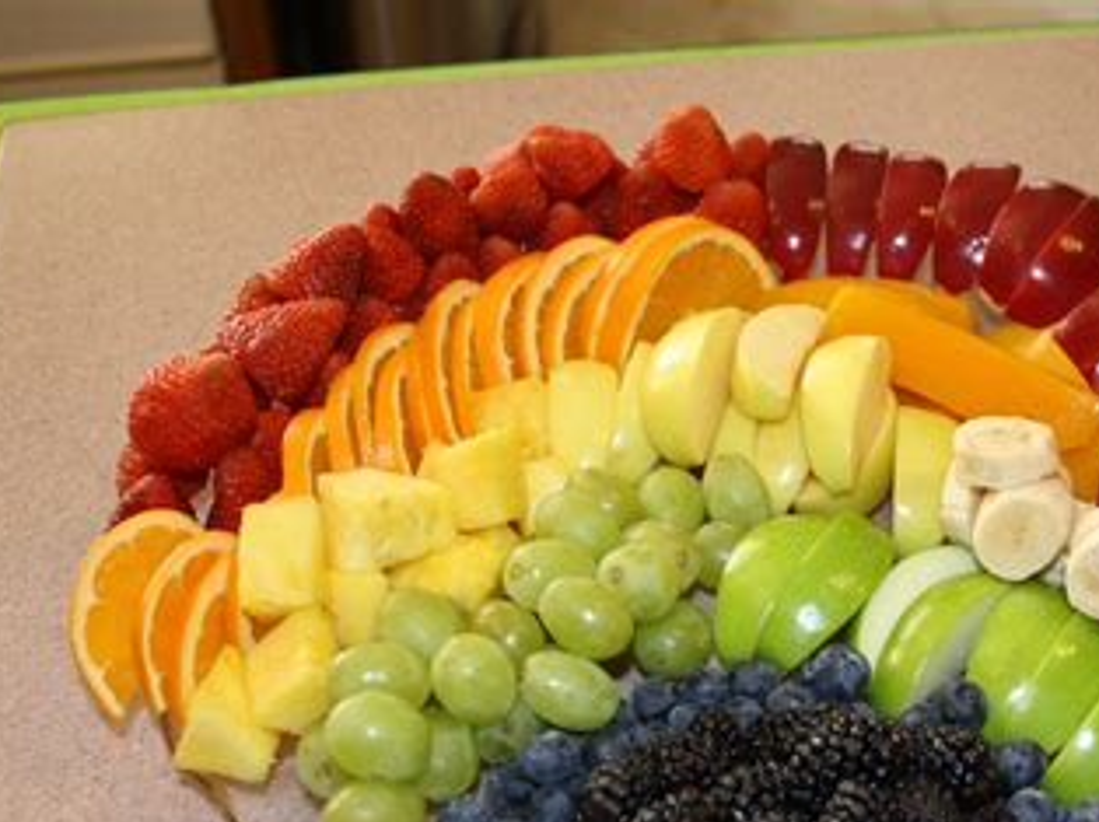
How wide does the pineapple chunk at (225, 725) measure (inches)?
approximately 1.0 in
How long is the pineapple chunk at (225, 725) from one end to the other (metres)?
approximately 0.037 m
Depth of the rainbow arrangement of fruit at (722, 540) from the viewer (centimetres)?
approximately 88.8 cm
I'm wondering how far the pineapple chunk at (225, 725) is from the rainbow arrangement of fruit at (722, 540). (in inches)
approximately 6.4 in
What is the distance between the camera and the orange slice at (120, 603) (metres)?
approximately 0.884 m
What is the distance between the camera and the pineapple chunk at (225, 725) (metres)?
approximately 0.831 m
